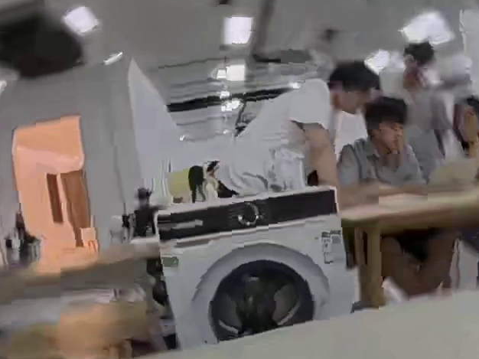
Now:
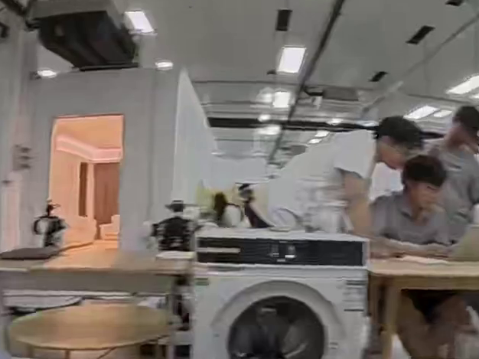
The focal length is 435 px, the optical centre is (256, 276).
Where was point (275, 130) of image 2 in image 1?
[237, 104]
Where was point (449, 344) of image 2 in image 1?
[443, 280]
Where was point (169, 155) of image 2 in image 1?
[132, 148]
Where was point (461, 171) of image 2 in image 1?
[423, 107]
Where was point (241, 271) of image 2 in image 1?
[210, 242]
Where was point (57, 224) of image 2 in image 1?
[29, 237]
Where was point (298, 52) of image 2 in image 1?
[245, 22]
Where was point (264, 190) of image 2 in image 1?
[229, 161]
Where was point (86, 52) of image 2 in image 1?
[30, 60]
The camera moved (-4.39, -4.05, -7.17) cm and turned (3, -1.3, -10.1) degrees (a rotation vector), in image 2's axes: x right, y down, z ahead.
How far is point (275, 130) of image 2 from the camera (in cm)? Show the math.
Match in image 1: (237, 104)
Lens distortion: too large to triangulate
Depth by eye ≈ 873.1 cm
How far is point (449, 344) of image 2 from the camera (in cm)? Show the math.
Match in image 1: (443, 280)
Lens distortion: too large to triangulate
Depth by eye ≈ 208.2 cm
